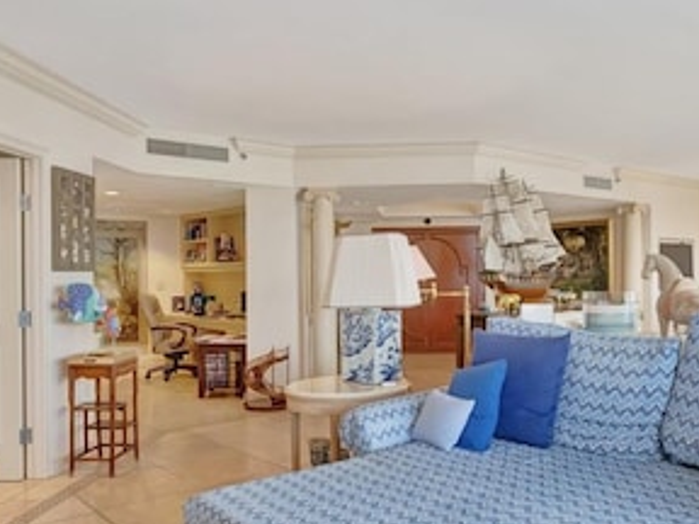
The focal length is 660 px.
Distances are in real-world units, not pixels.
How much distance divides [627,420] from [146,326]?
865 cm

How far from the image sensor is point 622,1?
2.98 meters

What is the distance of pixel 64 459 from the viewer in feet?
14.5

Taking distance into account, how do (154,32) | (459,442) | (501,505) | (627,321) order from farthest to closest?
(627,321), (154,32), (459,442), (501,505)

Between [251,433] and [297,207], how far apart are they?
214 cm

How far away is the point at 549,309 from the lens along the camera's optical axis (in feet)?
16.0

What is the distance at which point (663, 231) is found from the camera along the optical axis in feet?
27.6

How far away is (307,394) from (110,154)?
271cm

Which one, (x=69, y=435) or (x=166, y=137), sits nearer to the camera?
(x=69, y=435)

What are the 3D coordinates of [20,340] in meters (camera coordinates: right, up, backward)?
(-2.04, -0.50, -4.15)

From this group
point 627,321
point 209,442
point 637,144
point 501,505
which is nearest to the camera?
point 501,505

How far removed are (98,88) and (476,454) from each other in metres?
3.29

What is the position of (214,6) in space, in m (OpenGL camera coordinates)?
(-0.60, 1.15, -3.03)

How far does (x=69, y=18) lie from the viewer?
3181mm

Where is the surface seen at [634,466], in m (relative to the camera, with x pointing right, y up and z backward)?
(1.08, -0.78, -2.43)

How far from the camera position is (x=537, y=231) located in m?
4.71

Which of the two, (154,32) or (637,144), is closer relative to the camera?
(154,32)

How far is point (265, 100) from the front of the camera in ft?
15.1

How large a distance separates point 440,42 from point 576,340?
5.64 ft

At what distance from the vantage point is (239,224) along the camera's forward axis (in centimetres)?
839

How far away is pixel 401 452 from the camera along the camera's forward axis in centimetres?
265

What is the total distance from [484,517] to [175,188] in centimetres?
488

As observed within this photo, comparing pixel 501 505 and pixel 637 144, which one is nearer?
pixel 501 505
